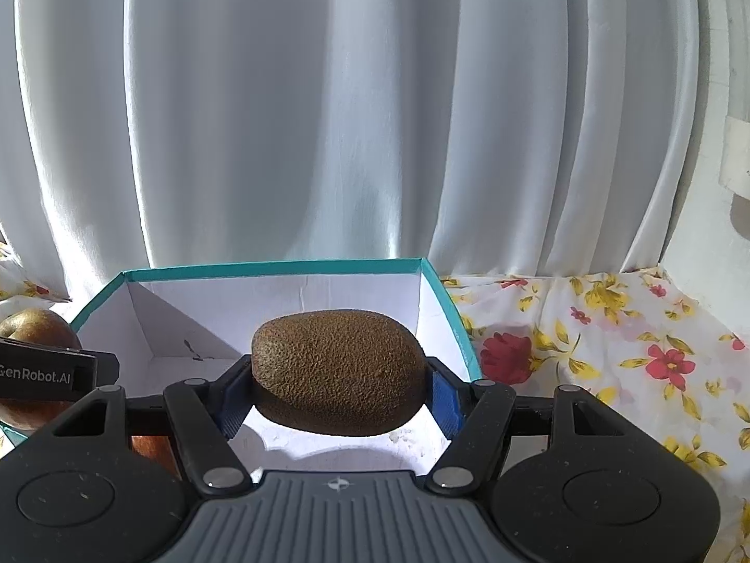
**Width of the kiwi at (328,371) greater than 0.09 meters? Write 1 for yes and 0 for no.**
0

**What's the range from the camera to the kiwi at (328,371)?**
0.114 meters

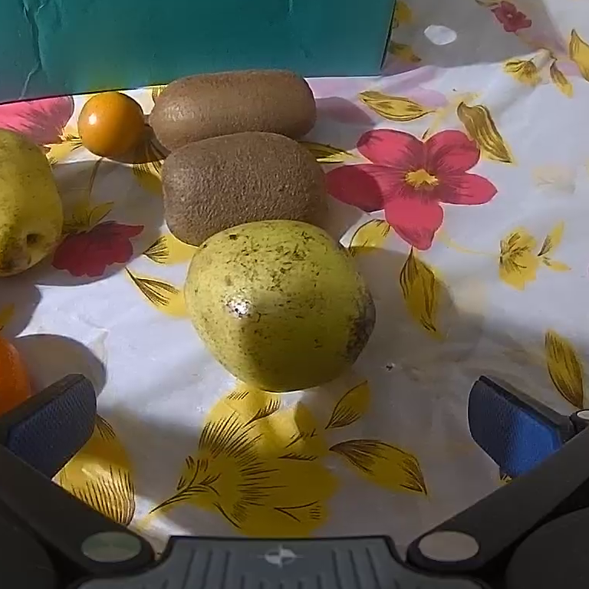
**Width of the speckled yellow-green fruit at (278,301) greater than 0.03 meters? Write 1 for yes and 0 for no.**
1

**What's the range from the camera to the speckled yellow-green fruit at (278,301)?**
0.172 meters

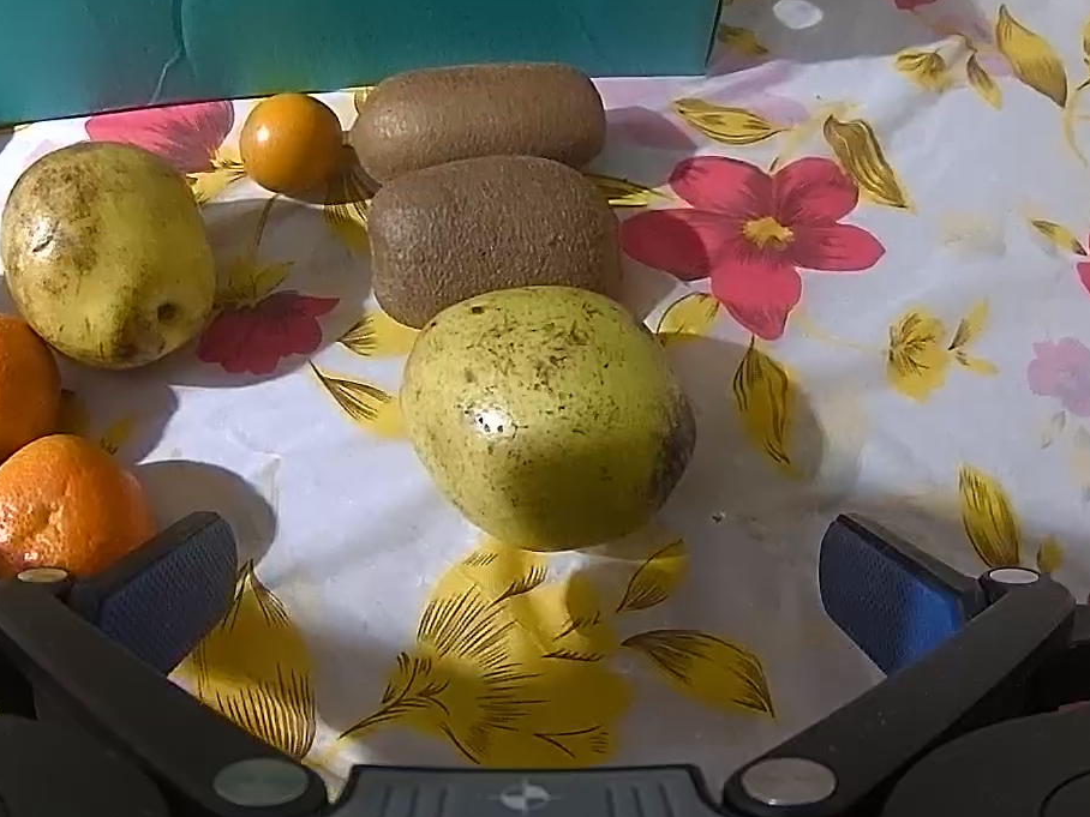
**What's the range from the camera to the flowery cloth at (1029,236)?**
0.271 meters

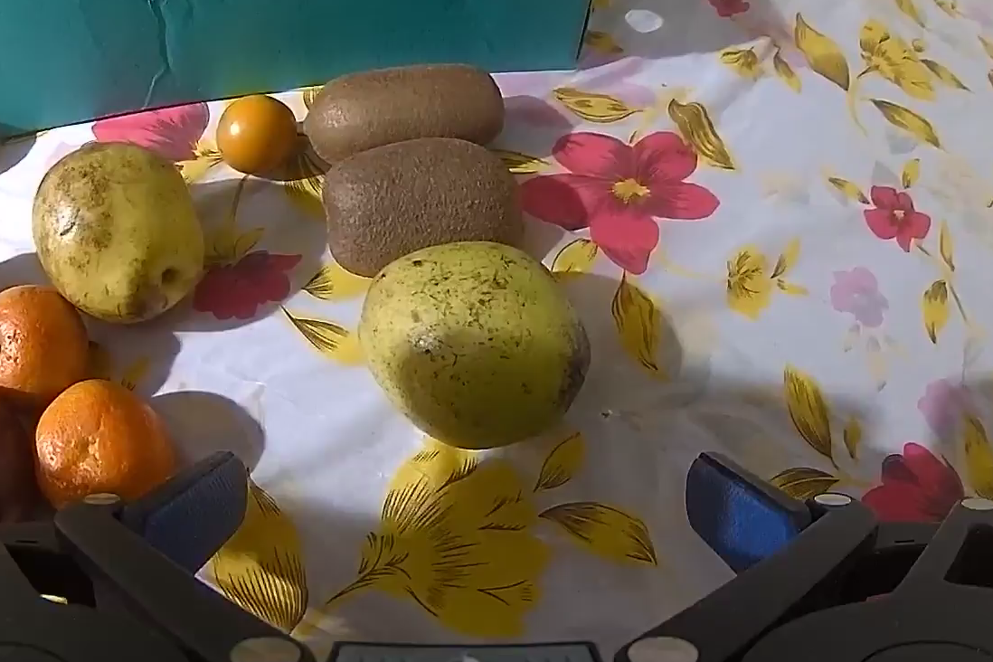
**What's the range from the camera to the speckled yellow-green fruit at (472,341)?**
0.168 meters

